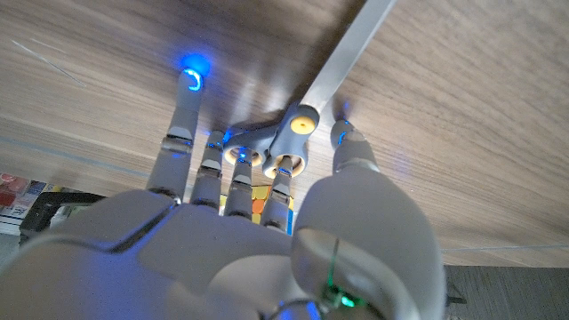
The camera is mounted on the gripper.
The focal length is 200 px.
Depth estimate for the spot at pixel (81, 50), please. In cm, please.
11.5 cm
Looking at this photo, is the spot at pixel (133, 23) farther from the camera than the spot at pixel (54, 76)? (yes/no)
No
Looking at this photo, what's the depth of the spot at pixel (130, 57)? In cm, please.
11.5 cm
how far away is the spot at pixel (70, 23) from the camera in this shot
In cm, please.
10.4 cm
Depth to the spot at pixel (209, 19), please. In cm, please.
9.3 cm
Give me the depth of the spot at pixel (480, 31). In cm, please.
8.4 cm
Kindly provide the distance between the spot at pixel (81, 50) and the spot at pixel (209, 19). In cm, please.
8.6 cm
